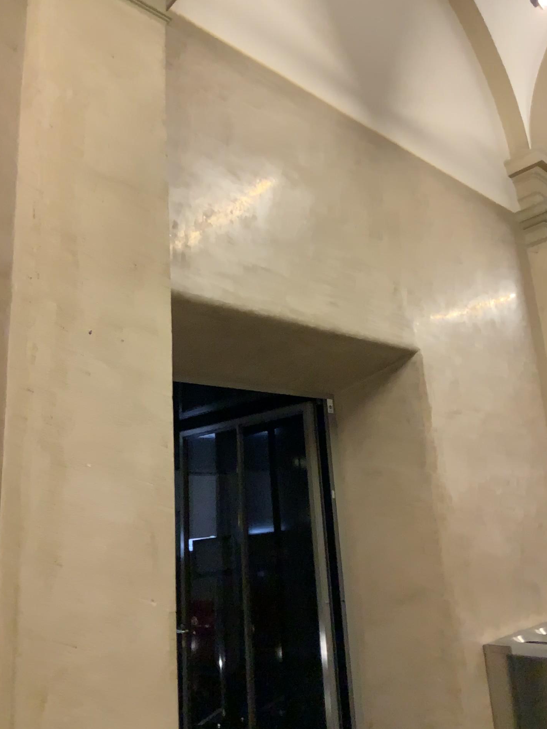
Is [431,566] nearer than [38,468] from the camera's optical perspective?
No

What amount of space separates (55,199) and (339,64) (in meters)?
2.59

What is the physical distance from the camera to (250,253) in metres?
3.00

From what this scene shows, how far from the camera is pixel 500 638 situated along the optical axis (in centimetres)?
350

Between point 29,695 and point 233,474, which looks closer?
point 29,695

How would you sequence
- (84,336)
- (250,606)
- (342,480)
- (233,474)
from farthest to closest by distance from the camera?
(233,474)
(250,606)
(342,480)
(84,336)

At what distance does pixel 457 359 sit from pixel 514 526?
1.16 m

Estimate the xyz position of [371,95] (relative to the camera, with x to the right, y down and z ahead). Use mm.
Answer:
(670, -1846, 4161)

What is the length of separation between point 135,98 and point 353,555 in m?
2.81

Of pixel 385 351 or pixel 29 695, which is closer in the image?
pixel 29 695

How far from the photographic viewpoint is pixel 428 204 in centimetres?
433

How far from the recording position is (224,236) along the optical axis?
2.89m

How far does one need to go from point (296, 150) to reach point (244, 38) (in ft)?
2.16

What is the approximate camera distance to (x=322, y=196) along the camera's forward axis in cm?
352

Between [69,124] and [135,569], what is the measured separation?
159cm

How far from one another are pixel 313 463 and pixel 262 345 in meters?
1.12

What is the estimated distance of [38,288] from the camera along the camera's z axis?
2.05 meters

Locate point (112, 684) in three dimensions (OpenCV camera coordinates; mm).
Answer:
(-492, 977, 1870)

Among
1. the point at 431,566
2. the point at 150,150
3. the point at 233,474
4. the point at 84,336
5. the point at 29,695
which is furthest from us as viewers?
the point at 233,474

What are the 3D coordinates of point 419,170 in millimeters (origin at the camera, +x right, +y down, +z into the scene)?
(1056, -1400, 4378)

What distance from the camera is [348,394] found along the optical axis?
3944 millimetres

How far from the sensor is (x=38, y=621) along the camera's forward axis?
1.78 m

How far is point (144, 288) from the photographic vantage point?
2.31m
